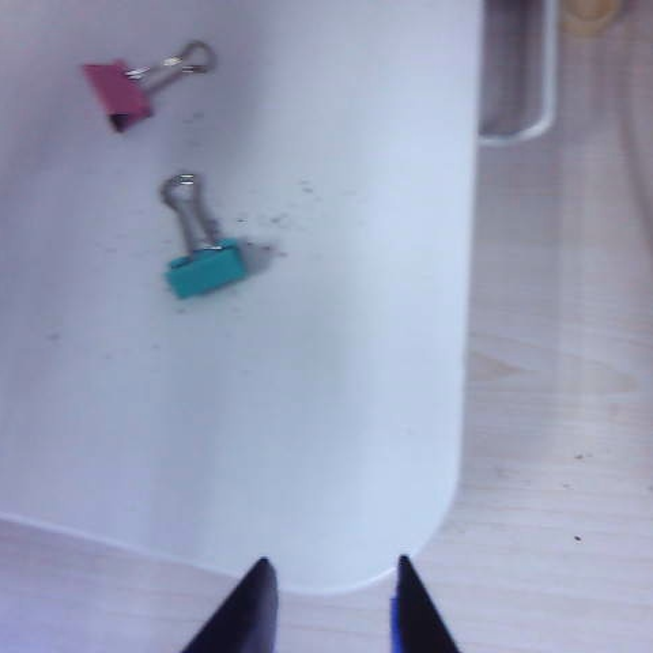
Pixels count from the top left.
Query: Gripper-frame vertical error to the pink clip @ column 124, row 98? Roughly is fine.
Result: up 3 centimeters
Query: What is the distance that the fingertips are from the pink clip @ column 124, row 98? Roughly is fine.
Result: 21 centimeters
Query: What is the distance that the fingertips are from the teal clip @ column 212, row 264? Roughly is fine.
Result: 15 centimeters
